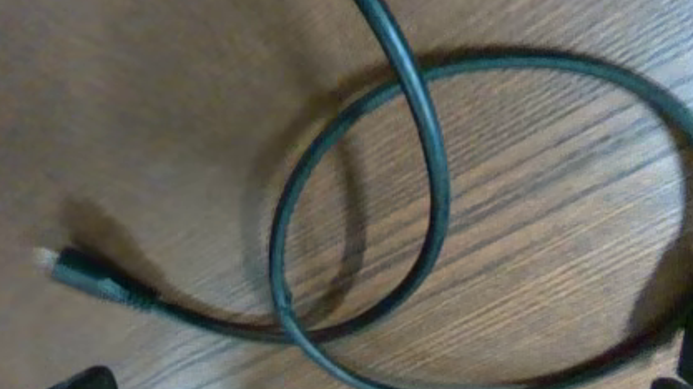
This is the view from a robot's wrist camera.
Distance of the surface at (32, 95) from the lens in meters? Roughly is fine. 0.20m
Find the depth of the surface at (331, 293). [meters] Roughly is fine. 0.21m
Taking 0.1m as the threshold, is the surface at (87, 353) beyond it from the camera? yes
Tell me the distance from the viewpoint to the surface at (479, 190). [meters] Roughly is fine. 0.19m
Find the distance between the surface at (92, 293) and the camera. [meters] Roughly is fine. 0.22m
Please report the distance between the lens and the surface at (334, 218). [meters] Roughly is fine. 0.20m
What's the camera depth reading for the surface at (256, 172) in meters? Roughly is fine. 0.20m
